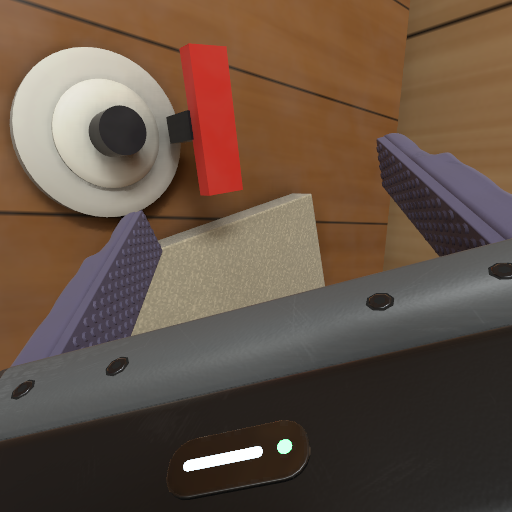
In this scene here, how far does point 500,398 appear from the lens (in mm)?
47

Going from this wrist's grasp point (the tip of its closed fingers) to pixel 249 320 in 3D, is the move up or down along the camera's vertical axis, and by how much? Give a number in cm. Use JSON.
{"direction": "down", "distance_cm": 3.9}

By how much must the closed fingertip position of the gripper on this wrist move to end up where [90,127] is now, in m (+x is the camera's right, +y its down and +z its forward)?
(-0.116, -0.061, 0.084)

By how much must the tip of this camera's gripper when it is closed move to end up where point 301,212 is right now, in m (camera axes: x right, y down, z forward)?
(0.044, -0.018, 0.217)

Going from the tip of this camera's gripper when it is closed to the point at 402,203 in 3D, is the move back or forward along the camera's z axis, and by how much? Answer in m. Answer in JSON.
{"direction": "back", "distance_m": 0.028}

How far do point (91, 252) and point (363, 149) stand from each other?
13.74 inches

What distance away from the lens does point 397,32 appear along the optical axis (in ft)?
1.649

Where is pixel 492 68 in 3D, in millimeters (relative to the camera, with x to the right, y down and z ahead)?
(314, -249, 519)

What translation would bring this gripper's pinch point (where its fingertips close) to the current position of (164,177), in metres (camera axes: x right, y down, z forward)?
(-0.077, -0.037, 0.134)

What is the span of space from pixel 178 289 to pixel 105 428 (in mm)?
267

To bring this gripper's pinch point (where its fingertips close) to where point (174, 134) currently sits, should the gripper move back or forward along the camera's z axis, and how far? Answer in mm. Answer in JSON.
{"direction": "forward", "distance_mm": 114}

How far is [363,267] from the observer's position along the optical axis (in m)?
0.527

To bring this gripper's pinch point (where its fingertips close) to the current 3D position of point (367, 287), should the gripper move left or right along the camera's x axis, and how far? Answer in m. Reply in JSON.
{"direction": "right", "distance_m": 0.018}

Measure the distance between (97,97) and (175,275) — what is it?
14.3cm

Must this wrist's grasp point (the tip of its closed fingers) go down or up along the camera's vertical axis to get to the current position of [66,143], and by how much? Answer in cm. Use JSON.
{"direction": "up", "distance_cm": 4.9}

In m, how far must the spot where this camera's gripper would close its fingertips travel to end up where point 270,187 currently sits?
0.231

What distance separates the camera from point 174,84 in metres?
0.331

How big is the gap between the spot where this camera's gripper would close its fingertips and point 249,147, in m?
0.218

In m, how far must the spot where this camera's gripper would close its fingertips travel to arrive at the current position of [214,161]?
0.110

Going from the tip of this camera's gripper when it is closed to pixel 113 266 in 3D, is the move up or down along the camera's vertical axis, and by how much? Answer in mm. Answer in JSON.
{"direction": "down", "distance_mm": 31}
